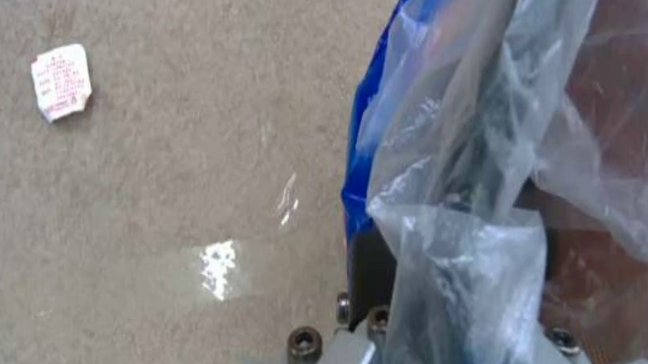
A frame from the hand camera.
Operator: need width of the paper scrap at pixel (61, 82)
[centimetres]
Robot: About 4.9cm.
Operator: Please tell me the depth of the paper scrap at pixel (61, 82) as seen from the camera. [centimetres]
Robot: Close to 35.7cm.
